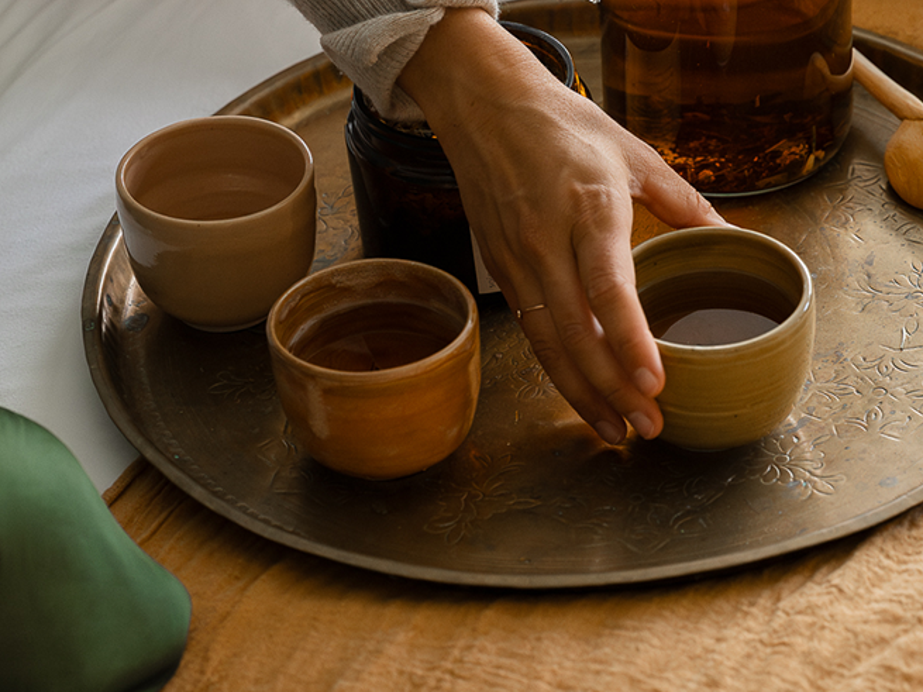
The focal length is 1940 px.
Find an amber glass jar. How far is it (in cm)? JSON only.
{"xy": [426, 179], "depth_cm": 84.4}
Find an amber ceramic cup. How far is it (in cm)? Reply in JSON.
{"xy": [726, 331], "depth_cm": 78.1}
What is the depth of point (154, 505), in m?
0.818
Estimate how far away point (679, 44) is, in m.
0.872
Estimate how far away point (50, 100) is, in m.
1.103
